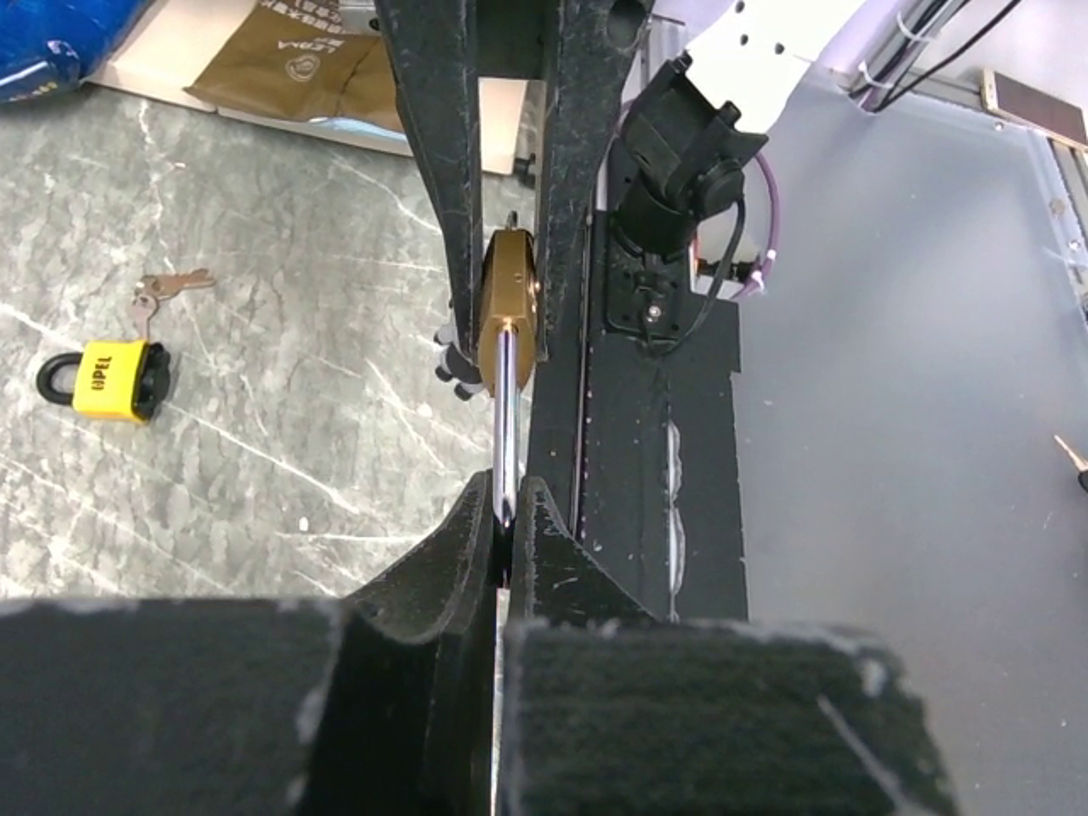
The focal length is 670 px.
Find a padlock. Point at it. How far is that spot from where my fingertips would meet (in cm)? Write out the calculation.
Where the fingertips would meet: pixel (515, 491), depth ≈ 14.9 cm
Padlock: pixel (123, 378), depth ≈ 38.6 cm
Forward = object depth - fingertip depth = 38.6 - 14.9 = 23.7 cm
Right of the fingertips ≈ -23.9 cm
Down from the fingertips ≈ -3.8 cm
Total distance = sqrt(forward^2 + right^2 + down^2) = sqrt(23.7^2 + (-23.9)^2 + (-3.8)^2) = 33.9 cm
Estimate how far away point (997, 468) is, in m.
0.541
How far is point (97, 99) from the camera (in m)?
0.494
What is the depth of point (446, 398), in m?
0.458
